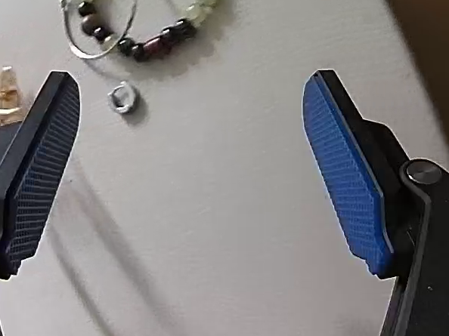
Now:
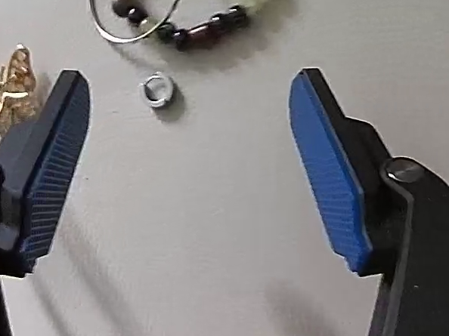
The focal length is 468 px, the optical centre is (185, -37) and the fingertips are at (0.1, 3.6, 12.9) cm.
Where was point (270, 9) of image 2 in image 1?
[213, 19]
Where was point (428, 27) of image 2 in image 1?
[355, 27]
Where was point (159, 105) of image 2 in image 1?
[124, 111]
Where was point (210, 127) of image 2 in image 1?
[169, 128]
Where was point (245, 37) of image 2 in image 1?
[192, 46]
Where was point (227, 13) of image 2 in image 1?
[175, 26]
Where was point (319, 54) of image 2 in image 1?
[257, 57]
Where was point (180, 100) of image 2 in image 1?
[142, 105]
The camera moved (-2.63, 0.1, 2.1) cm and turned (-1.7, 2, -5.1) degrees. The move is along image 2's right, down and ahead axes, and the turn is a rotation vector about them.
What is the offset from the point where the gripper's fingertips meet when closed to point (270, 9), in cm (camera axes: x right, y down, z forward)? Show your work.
In image 1: (213, 19)
Lens distortion: small
With the camera's turn undone = (213, 19) rotated by (1.7, -2, 5.1) degrees = (192, 6)
Shift in x = 192 - 270 = -78 px
Pixels from centre = 192 - 185 = 7 px
Depth = (focal length · move right - pixels from centre · move ahead) / shift = (468 · (-2.63) - 7 · 2.1) / (-78) = (-1230.84 - 14.7) / (-78) = -1245.54 / (-78) = 16.0 cm
Right of the camera = (x - centre x) · depth / focal length = (270 - 185) · 16.0 / 468 = 2.9 cm
Down from the camera = (y - centre y) · depth / focal length = (9 - (-37)) · 16.0 / 468 = 1.6 cm
Offset = (right, down, depth) - fingertips = (2.9, 1.6, 16.0) - (0.1, 3.6, 12.9) = (2.8, -2.0, 3.1) cm
Between the fingers? no
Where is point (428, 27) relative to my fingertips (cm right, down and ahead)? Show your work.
In image 1: (355, 27)
Lens distortion: too large to triangulate
Depth ≈ 13.5 cm
Right of the camera ≈ 7.8 cm
Down from the camera ≈ 2.1 cm
Offset = (right, down, depth) - fingertips = (7.8, 2.1, 13.5) - (0.1, 3.6, 12.9) = (7.7, -1.5, 0.6) cm
Between the fingers? no
